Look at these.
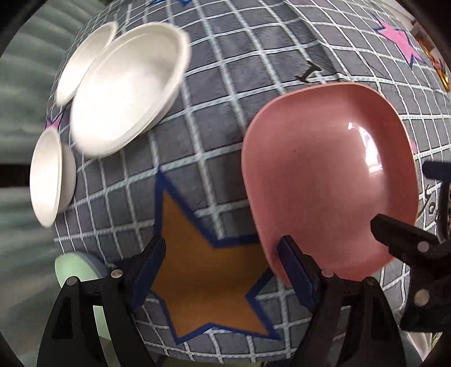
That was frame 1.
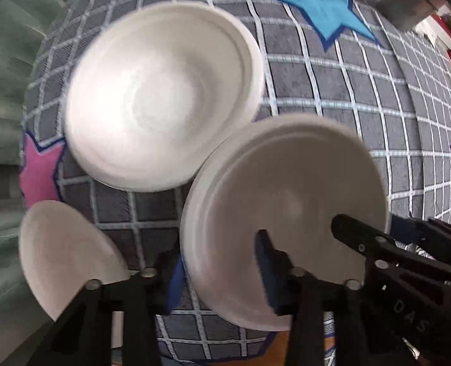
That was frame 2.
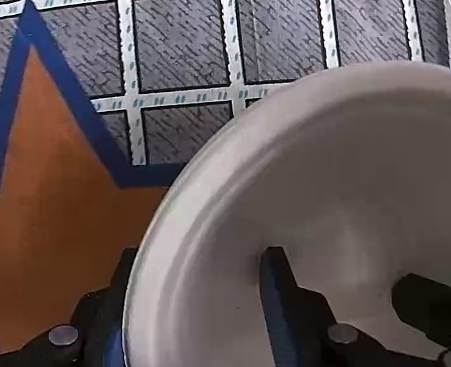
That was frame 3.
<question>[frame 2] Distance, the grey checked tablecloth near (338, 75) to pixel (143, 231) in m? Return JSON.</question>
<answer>{"result_m": 0.231}</answer>
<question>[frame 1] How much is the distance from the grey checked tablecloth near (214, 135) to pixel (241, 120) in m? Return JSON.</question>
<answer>{"result_m": 0.025}</answer>
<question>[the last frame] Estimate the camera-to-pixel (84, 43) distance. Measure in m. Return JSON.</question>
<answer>{"result_m": 0.137}</answer>
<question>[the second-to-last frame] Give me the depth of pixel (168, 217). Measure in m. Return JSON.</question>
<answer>{"result_m": 0.148}</answer>
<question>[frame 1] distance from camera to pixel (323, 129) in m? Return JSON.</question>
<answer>{"result_m": 0.119}</answer>
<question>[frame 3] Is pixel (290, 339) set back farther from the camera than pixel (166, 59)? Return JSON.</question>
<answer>{"result": false}</answer>
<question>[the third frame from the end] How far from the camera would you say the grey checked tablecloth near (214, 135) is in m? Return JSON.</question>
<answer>{"result_m": 0.136}</answer>
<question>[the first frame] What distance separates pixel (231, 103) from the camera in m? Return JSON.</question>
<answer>{"result_m": 0.133}</answer>
